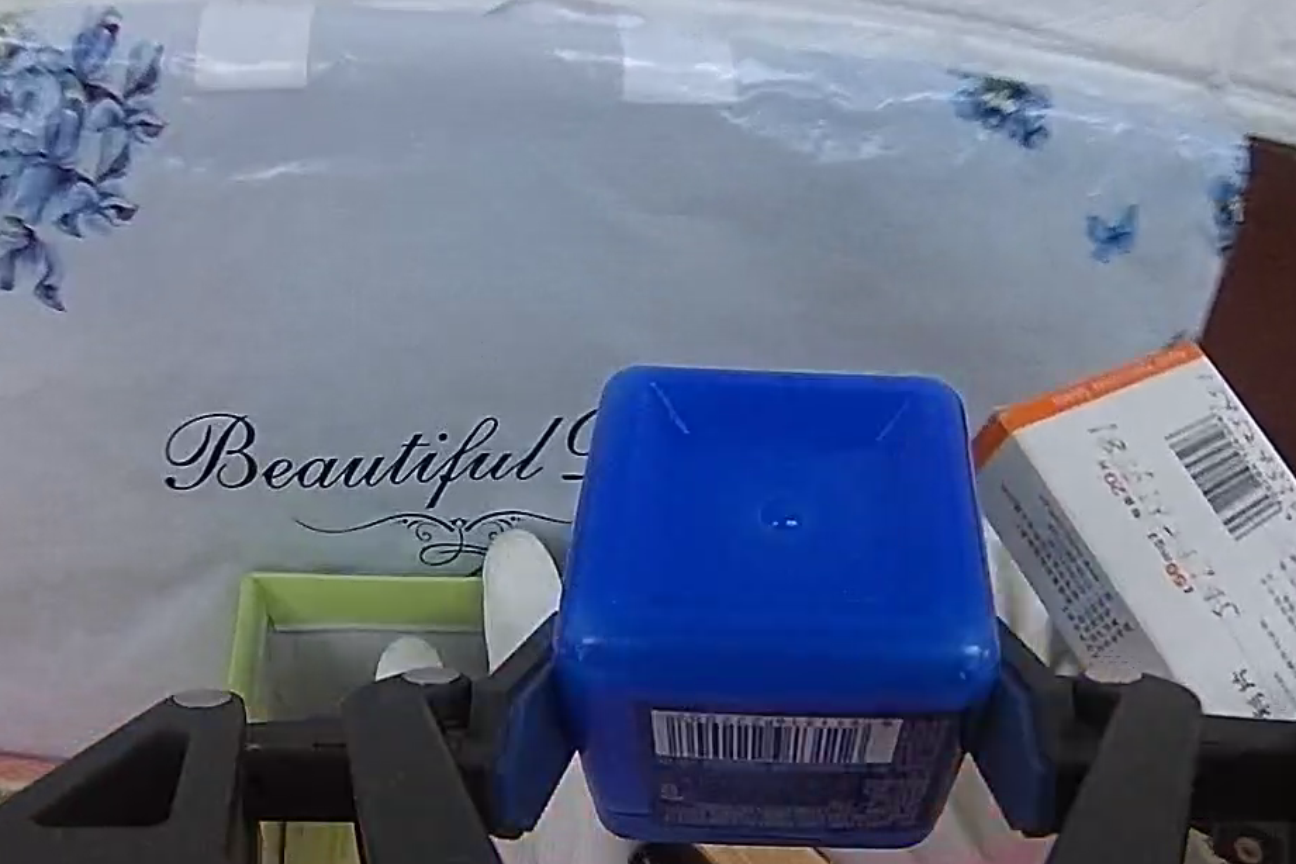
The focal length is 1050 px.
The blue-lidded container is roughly 0.050 metres across.
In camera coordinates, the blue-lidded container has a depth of 0.118 metres.
